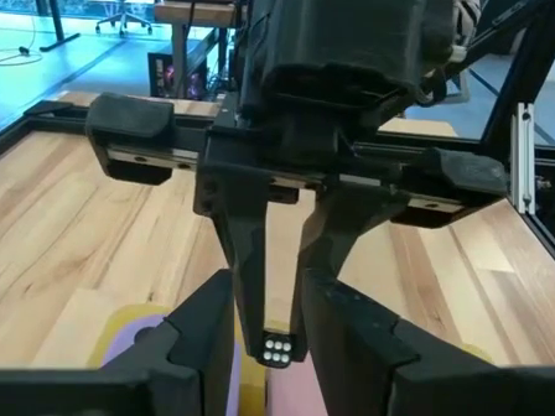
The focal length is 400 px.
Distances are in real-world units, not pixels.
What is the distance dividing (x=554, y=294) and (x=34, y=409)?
499 millimetres

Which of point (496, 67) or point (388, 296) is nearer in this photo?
point (388, 296)

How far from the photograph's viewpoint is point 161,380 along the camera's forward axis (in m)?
0.037

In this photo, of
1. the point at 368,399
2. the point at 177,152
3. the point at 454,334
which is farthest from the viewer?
the point at 454,334

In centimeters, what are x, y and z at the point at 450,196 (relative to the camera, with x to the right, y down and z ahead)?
(8.0, -0.5, 19.5)

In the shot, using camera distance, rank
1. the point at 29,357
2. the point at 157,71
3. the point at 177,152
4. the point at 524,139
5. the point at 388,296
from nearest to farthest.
the point at 177,152
the point at 29,357
the point at 388,296
the point at 524,139
the point at 157,71

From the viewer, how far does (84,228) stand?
1.431ft

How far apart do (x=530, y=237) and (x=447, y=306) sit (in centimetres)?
18.7

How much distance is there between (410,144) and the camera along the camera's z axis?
2.171 feet

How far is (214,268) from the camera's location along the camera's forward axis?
0.406 m

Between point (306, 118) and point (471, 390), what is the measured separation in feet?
0.454

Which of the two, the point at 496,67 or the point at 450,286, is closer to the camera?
the point at 450,286

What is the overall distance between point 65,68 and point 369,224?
13.135 feet

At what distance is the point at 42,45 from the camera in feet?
12.829

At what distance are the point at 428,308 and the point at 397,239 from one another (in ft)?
0.343

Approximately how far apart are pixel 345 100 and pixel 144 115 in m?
0.080

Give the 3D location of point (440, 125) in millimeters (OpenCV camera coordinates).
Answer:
(291, -148, 755)

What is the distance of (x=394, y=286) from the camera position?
16.23 inches

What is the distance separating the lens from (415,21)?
13.2 centimetres

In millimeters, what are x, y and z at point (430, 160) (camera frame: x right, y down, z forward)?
(66, -21, 181)

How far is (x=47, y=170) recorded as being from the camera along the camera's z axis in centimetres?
52.7

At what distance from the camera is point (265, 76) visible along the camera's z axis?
0.468 feet
